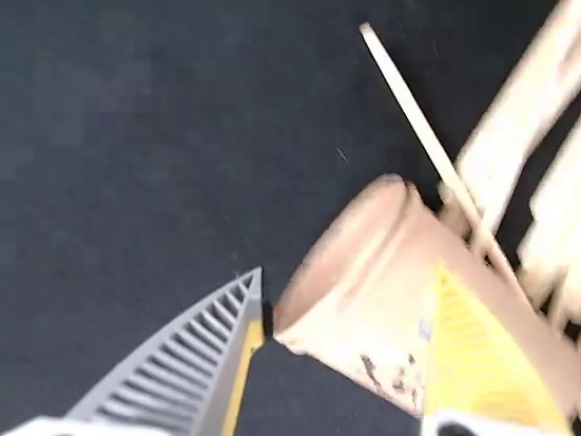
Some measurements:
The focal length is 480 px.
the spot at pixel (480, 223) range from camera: 0.213 m
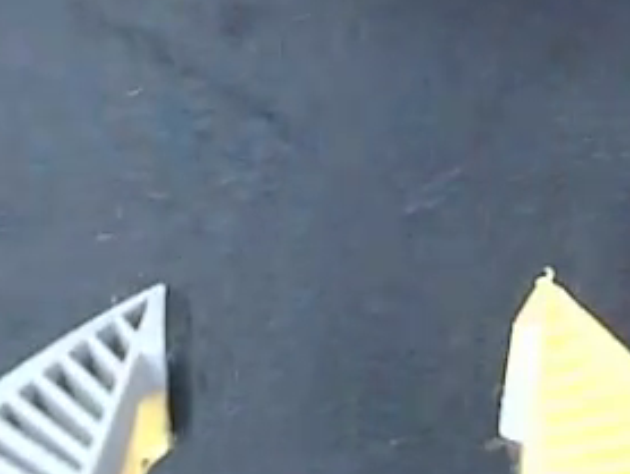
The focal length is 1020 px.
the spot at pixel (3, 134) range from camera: 0.226 m
